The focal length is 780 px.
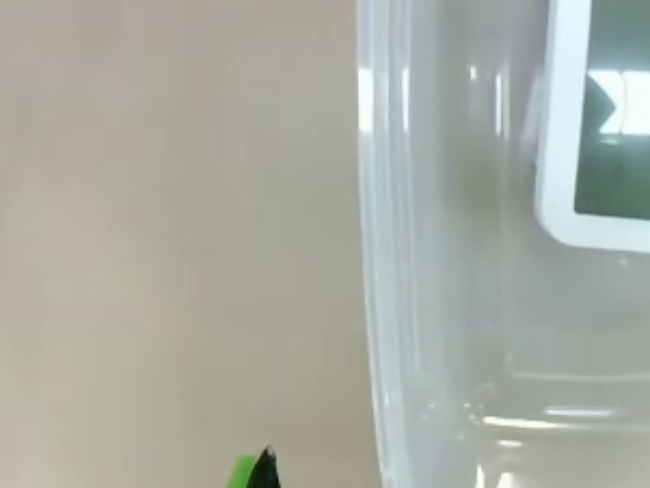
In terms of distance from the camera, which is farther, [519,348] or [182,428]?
[182,428]

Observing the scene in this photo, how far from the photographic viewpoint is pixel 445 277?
1.223 feet

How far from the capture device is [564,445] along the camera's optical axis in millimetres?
385

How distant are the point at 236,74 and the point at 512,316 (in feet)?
0.587

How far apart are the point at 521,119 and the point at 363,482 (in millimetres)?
213

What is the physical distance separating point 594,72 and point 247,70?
0.165 metres

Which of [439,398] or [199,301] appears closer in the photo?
[439,398]

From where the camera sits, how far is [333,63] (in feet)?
1.179

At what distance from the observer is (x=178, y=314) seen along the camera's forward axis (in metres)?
0.413

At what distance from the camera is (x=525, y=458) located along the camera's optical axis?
0.392 metres

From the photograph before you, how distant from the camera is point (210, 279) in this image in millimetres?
403

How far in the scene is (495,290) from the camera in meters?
0.372

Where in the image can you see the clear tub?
(391, 255)

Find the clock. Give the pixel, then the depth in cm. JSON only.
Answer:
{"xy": [631, 80], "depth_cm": 28.5}

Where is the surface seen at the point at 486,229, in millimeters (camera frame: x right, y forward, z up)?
(76, 365, 7)

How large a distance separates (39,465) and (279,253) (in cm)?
22.5

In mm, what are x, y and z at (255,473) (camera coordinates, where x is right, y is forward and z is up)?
(-13, 130, -39)

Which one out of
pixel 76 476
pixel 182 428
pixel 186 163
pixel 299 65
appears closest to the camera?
pixel 299 65

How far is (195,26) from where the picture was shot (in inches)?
14.55
